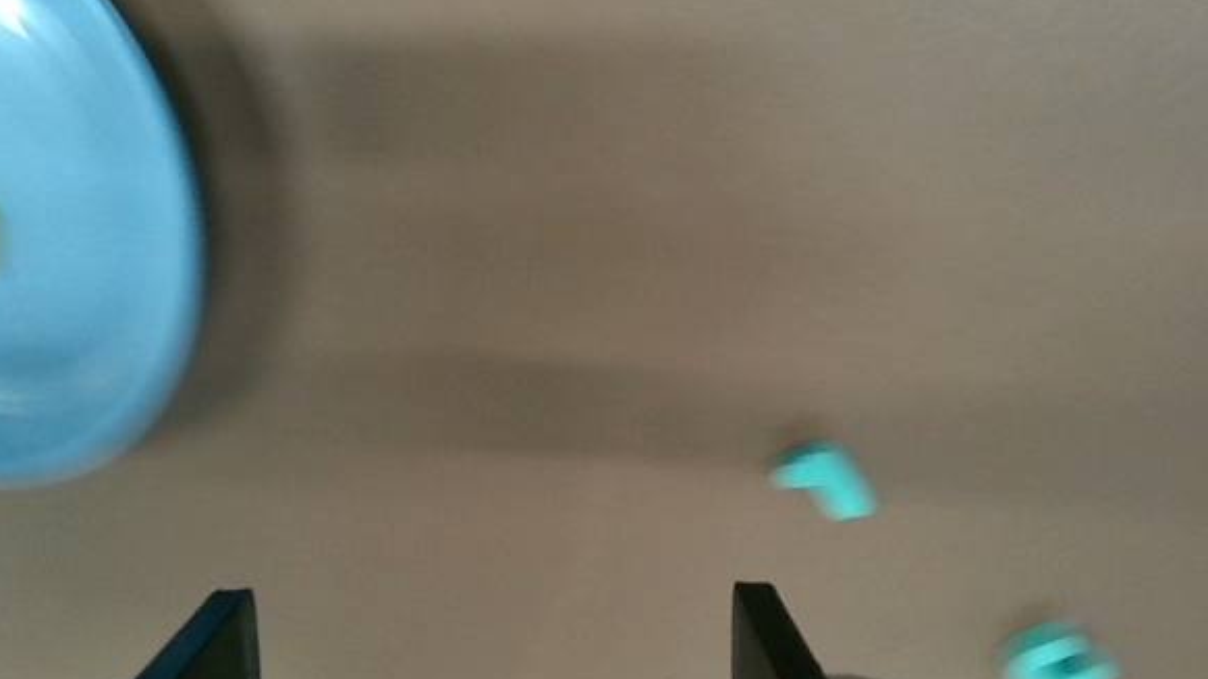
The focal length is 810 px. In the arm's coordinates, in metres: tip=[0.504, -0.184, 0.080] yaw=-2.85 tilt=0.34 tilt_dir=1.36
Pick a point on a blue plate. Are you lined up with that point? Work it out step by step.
Blue plate: at (42, 223)
Where the gripper would land: (565, 393)
Offset right in the image ≈ -0.165 m
Offset up in the image ≈ 0.049 m
Image right, in the arm's axes = (cos(yaw), sin(yaw)) = (cos(-2.85), sin(-2.85)) = (-0.958, -0.287)
Image up, in the arm's axes = (-sin(yaw), cos(yaw)) = (0.287, -0.958)
Move = offset right × image right + offset up × image up = -0.165 × (-0.958, -0.287) + 0.049 × (0.287, -0.958) = (0.172, 0.000) m
Goal = tip + move = (0.504, -0.184) + (0.172, 0.000) = (0.676, -0.184) m
Length of the move = √(0.172² + 0.000²) = 0.172 m
Lined up (within 0.02 m)? 0.172 ≥ 0.02, so no
